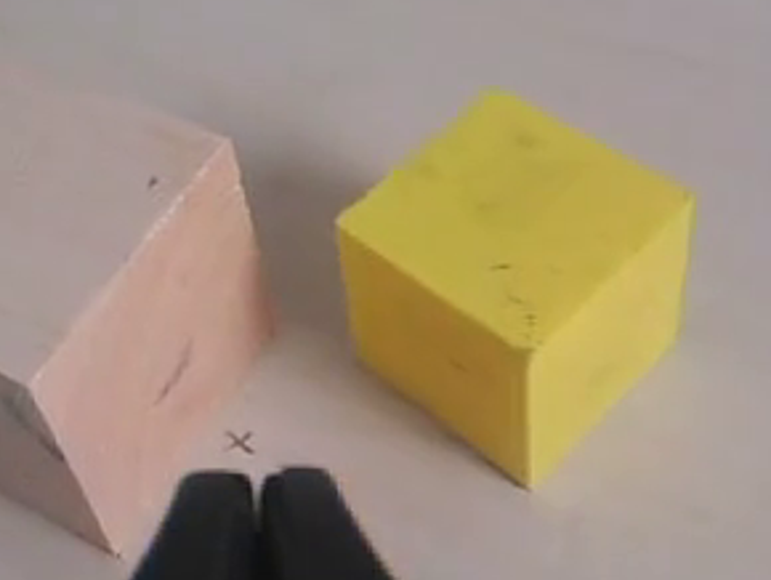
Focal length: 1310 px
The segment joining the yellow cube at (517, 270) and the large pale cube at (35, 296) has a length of 110 mm.
